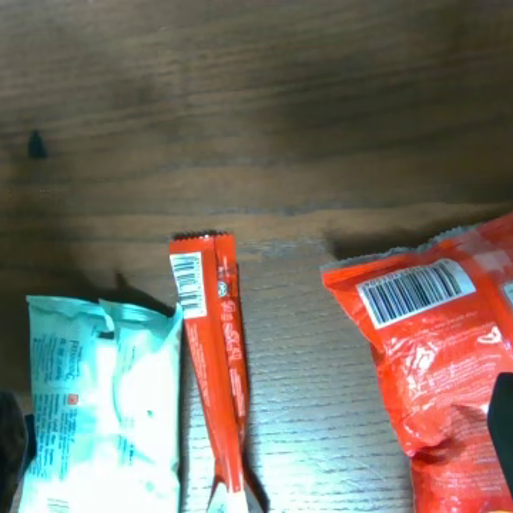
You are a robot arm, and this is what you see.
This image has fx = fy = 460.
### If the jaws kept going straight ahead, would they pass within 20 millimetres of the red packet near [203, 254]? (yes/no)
No

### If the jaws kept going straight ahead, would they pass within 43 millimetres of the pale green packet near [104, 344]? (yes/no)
No

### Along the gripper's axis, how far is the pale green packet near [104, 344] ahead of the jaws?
11.4 centimetres

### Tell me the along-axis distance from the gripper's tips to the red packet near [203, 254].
14.2 centimetres

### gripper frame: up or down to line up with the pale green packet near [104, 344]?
Down

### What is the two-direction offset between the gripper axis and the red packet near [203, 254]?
Left by 2.2 centimetres; down by 2.6 centimetres

